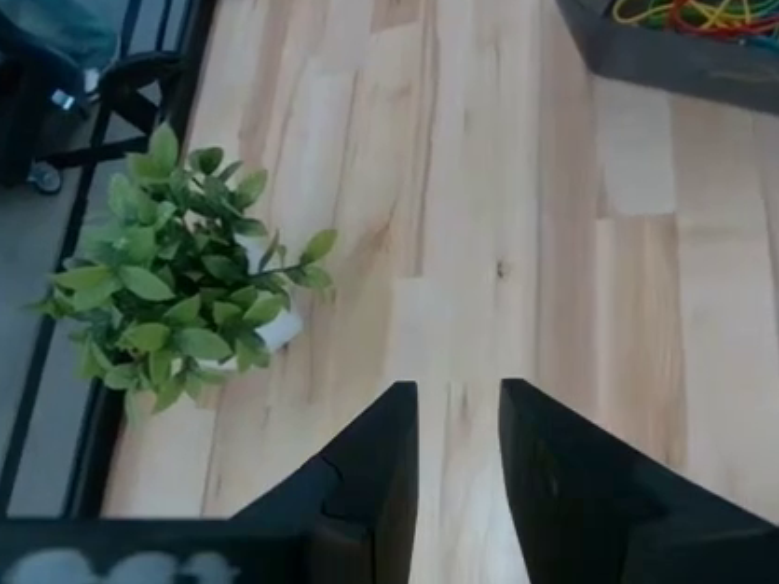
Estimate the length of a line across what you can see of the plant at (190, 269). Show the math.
Actual size ≈ 15.1 cm
Edge pixels: (103, 381), (265, 174)
Size in pixels = √((265 − 103)² + (381 − 174)²) = 263 px
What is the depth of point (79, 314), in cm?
32.4
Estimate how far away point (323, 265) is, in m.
0.436
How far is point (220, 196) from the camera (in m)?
0.341
